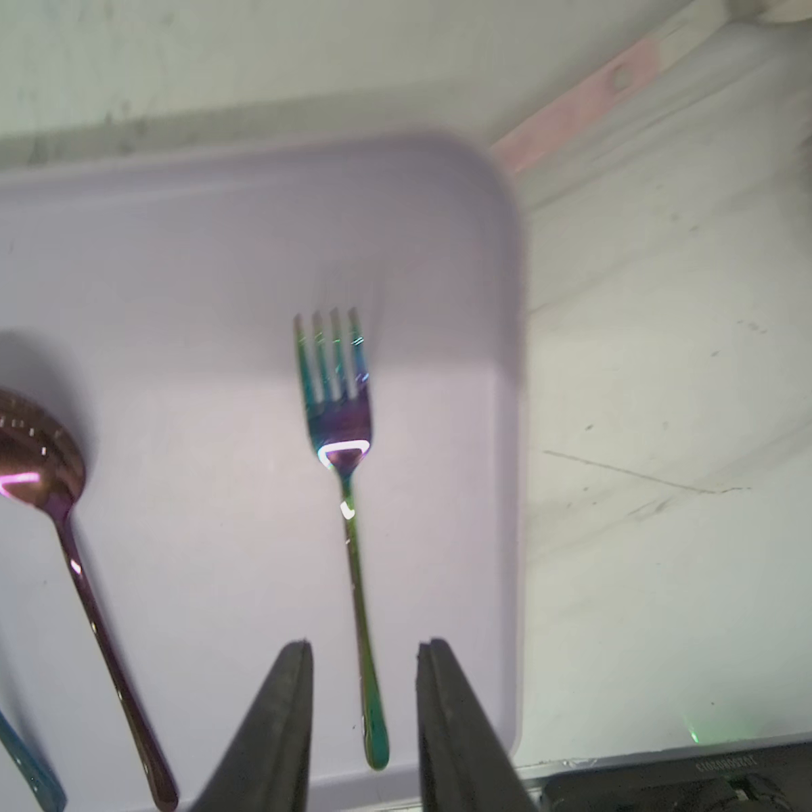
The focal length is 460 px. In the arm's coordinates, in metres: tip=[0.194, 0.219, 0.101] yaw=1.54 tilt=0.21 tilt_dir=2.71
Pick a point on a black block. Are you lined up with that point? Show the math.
Black block: at (720, 774)
Spot straight below the gripper: (357, 485)
Offset right in the image ≈ 0.196 m
Offset up in the image ≈ -0.169 m
Image right, in the arm's axes = (cos(yaw), sin(yaw)) = (cos(1.54), sin(1.54)) = (0.031, 1.000)
Image up, in the arm's axes = (-sin(yaw), cos(yaw)) = (-1.000, 0.031)
Move = offset right × image right + offset up × image up = 0.196 × (0.031, 1.000) + (-0.169) × (-1.000, 0.031) = (0.175, 0.191) m
Target = tip + move = (0.194, 0.219) + (0.175, 0.191) = (0.369, 0.410) m
Distance to move = √(0.175² + 0.191²) = 0.259 m
Lined up (within 0.02 m)? 0.259 ≥ 0.02, so no
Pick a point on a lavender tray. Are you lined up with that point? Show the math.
Lavender tray: at (158, 231)
Spot straight below the gripper: (357, 485)
Offset right in the image ≈ -0.064 m
Offset up in the image ≈ 0.086 m
Image right, in the arm's axes = (cos(yaw), sin(yaw)) = (cos(1.54), sin(1.54)) = (0.031, 1.000)
Image up, in the arm's axes = (-sin(yaw), cos(yaw)) = (-1.000, 0.031)
Move = offset right × image right + offset up × image up = -0.064 × (0.031, 1.000) + 0.086 × (-1.000, 0.031) = (-0.088, -0.061) m
Target = tip + move = (0.194, 0.219) + (-0.088, -0.061) = (0.106, 0.158) m
Distance to move = √((-0.088)² + (-0.061)²) = 0.107 m
Lined up (within 0.02 m)? 0.107 ≥ 0.02, so no
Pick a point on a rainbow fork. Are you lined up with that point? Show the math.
Rainbow fork: at (341, 430)
Spot straight below the gripper: (357, 485)
Offset right in the image ≈ -0.006 m
Offset up in the image ≈ 0.022 m
Image right, in the arm's axes = (cos(yaw), sin(yaw)) = (cos(1.54), sin(1.54)) = (0.031, 1.000)
Image up, in the arm's axes = (-sin(yaw), cos(yaw)) = (-1.000, 0.031)
Move = offset right × image right + offset up × image up = -0.006 × (0.031, 1.000) + 0.022 × (-1.000, 0.031) = (-0.022, -0.005) m
Target = tip + move = (0.194, 0.219) + (-0.022, -0.005) = (0.172, 0.214) m
Distance to move = √((-0.022)² + (-0.005)²) = 0.023 m
Lined up (within 0.02 m)? 0.023 ≥ 0.02, so no
